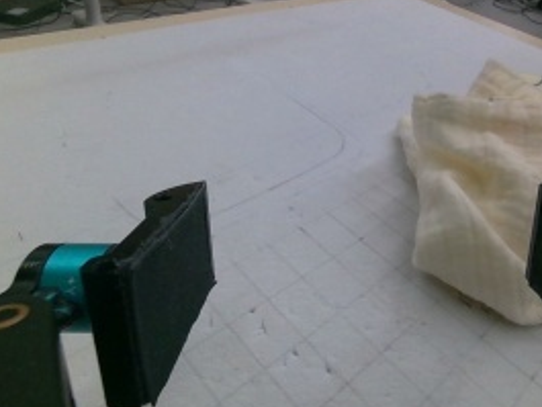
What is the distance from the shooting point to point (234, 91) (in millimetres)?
327

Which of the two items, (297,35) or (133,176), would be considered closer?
(133,176)

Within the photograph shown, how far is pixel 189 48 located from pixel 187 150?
14.8 centimetres

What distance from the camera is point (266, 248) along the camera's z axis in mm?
214

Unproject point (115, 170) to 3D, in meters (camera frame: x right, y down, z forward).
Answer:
(-0.083, -0.018, 0.251)

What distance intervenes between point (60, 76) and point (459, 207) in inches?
11.14

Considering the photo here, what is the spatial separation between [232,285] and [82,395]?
0.217ft

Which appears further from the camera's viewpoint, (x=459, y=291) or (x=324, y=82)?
(x=324, y=82)

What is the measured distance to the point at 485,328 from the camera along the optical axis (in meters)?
0.184

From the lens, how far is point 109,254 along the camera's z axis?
7.2 centimetres

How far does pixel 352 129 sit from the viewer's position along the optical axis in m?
0.299

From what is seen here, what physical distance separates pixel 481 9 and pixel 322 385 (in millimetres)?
3148

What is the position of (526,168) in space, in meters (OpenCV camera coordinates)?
(0.111, -0.015, 0.180)

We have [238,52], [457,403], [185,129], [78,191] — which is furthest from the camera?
[238,52]

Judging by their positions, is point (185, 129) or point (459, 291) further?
point (185, 129)

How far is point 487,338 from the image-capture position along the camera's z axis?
0.594ft

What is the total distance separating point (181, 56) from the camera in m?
0.365

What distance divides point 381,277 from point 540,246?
0.115m

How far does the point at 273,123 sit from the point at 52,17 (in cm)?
203.7

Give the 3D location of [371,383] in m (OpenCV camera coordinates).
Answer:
(0.038, 0.068, 0.166)

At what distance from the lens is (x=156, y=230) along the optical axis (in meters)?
0.079

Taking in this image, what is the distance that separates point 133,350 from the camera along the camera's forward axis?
70 millimetres

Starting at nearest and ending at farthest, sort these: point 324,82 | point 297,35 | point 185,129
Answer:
point 185,129 → point 324,82 → point 297,35
